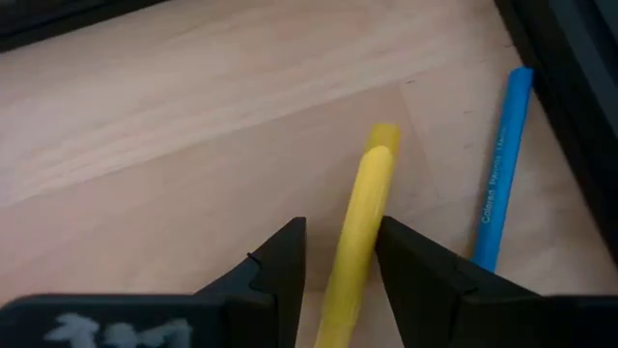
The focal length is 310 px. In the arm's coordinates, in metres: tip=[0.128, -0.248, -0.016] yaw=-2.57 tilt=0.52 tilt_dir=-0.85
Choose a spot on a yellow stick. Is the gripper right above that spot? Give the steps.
Yellow stick: pixel (372, 184)
Where the gripper would land: (340, 227)
Error right in the image: about 0.009 m
Error up in the image: about 0.013 m
Image right, in the arm's axes = (cos(yaw), sin(yaw)) = (cos(-2.57), sin(-2.57)) = (-0.841, -0.541)
Image up, in the arm's axes = (-sin(yaw), cos(yaw)) = (0.541, -0.841)
Move = error right * image right + error up * image up = 0.009 * (-0.841, -0.541) + 0.013 * (0.541, -0.841) = (-0.001, -0.016) m
Goal = tip + move = (0.128, -0.248) + (-0.001, -0.016) = (0.127, -0.264) m
Length of the move = sqrt((-0.001)^2 + (-0.016)^2) = 0.016 m
Lined up (within 0.02 m)? 0.016 < 0.02, so yes
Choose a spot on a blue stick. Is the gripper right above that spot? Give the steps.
Blue stick: pixel (519, 80)
Where the gripper would land: (340, 227)
Error right in the image: about 0.063 m
Error up in the image: about 0.051 m
Image right, in the arm's axes = (cos(yaw), sin(yaw)) = (cos(-2.57), sin(-2.57)) = (-0.841, -0.541)
Image up, in the arm's axes = (-sin(yaw), cos(yaw)) = (0.541, -0.841)
Move = error right * image right + error up * image up = 0.063 * (-0.841, -0.541) + 0.051 * (0.541, -0.841) = (-0.025, -0.077) m
Goal = tip + move = (0.128, -0.248) + (-0.025, -0.077) = (0.103, -0.325) m
Length of the move = sqrt((-0.025)^2 + (-0.077)^2) = 0.081 m
Lined up (within 0.02 m)? 0.081 >= 0.02, so no
